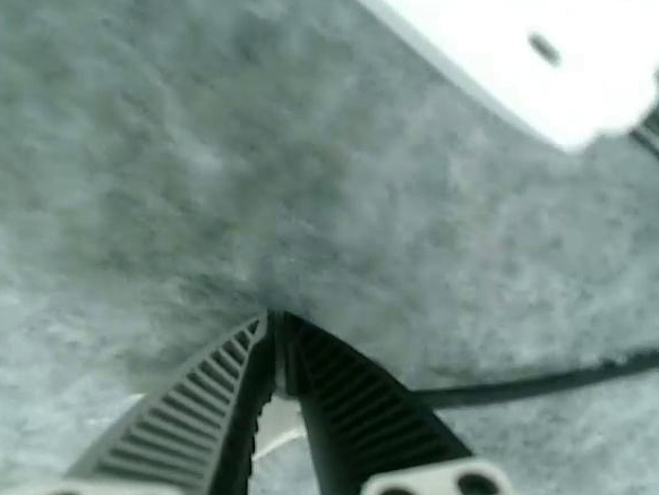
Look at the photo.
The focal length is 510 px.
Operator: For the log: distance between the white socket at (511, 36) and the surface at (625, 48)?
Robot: About 18 mm
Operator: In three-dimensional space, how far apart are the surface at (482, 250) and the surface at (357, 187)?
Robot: About 33 mm
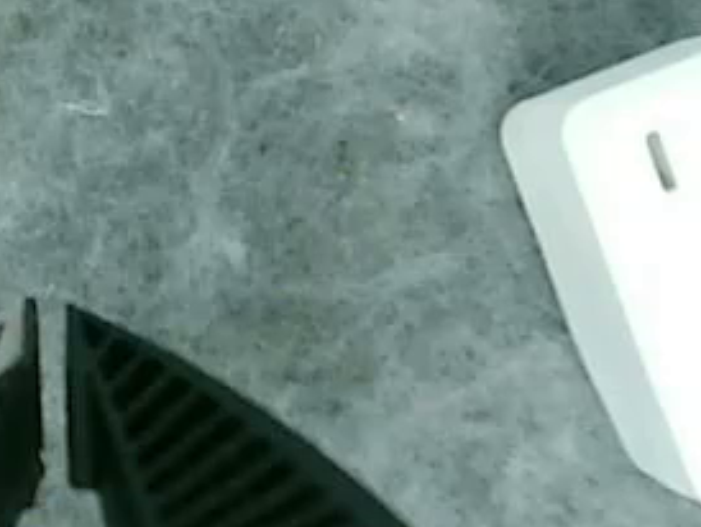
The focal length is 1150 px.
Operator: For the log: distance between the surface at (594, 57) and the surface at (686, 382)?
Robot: About 42 mm
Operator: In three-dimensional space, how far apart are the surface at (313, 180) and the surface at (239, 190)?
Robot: About 10 mm
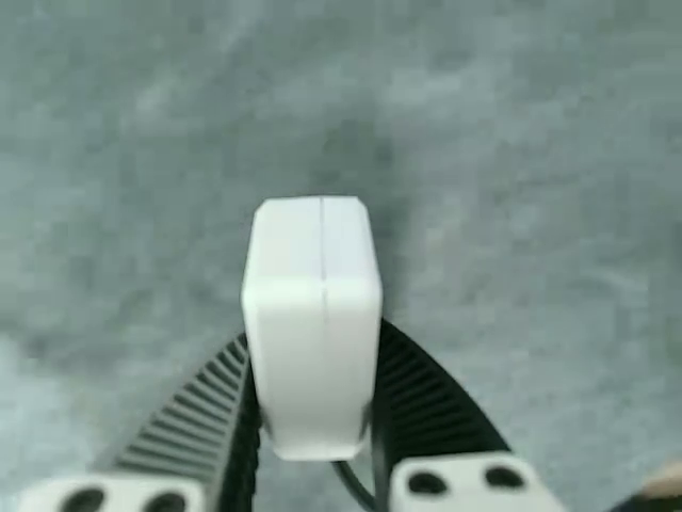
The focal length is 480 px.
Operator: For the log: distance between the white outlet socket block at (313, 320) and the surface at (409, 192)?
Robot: About 39 mm
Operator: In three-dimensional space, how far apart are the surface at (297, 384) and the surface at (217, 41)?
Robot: About 66 mm
